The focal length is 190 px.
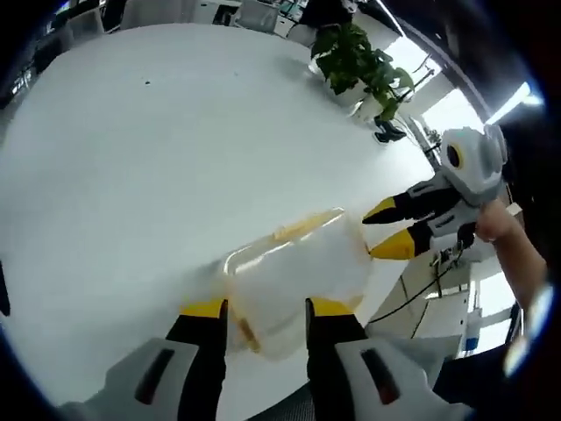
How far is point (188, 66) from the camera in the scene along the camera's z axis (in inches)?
11.77

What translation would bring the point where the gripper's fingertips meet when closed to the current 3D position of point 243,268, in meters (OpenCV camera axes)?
(-0.036, 0.016, 0.088)

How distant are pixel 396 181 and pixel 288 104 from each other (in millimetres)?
414

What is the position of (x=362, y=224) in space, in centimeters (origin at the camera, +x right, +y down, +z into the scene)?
(17.1, 2.5, 34.0)

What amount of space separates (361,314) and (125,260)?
357mm

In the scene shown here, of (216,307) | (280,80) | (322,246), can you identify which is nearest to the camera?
(216,307)

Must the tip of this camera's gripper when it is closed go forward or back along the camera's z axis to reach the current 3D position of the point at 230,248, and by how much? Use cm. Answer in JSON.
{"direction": "forward", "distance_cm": 9.1}

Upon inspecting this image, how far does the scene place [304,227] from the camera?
0.892ft

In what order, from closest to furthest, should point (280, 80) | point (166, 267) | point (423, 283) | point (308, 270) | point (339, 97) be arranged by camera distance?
point (166, 267)
point (308, 270)
point (280, 80)
point (339, 97)
point (423, 283)

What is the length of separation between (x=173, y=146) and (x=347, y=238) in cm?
31.5

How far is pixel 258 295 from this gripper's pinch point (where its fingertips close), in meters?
0.098

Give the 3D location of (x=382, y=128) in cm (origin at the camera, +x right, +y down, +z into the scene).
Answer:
(44.3, -34.8, 62.2)

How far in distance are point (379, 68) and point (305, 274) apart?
53.3 centimetres

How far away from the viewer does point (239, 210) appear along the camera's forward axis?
0.238 meters

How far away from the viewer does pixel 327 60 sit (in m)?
0.440

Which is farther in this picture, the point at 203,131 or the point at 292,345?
the point at 203,131

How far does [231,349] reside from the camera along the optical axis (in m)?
0.168

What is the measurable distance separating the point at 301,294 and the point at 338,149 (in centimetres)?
32.6

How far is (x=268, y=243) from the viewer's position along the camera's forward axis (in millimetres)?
238

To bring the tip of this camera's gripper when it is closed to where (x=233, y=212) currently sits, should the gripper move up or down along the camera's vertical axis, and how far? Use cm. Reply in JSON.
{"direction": "up", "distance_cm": 5.0}

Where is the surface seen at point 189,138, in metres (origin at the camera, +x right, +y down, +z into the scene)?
(-0.128, -0.111, 0.241)

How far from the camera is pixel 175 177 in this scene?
21.3 cm

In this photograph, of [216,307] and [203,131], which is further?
[203,131]

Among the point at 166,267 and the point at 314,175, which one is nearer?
the point at 166,267

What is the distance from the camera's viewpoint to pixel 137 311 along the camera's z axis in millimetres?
138

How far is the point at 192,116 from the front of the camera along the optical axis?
0.839 feet

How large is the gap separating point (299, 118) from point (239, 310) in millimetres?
382
